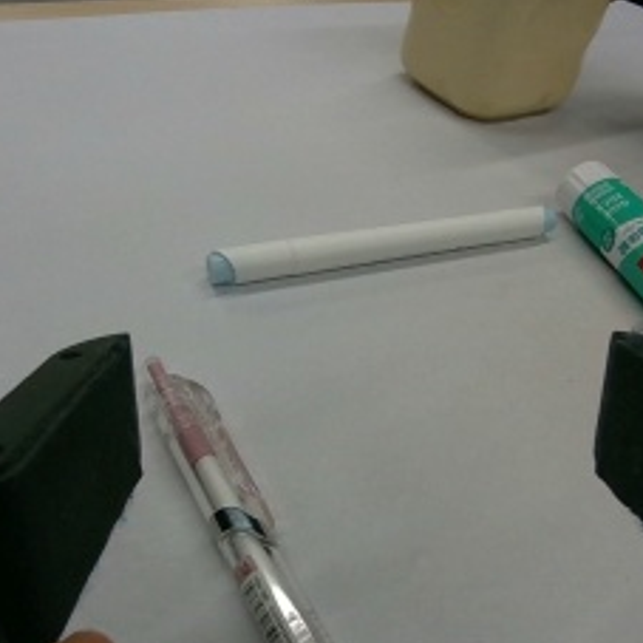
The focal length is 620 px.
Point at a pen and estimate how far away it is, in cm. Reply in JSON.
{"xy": [216, 477], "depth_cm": 15.1}
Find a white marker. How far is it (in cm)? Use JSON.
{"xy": [242, 264], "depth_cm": 20.8}
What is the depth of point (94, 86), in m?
0.313
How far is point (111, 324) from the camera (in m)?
0.192
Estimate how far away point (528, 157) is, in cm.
31.6
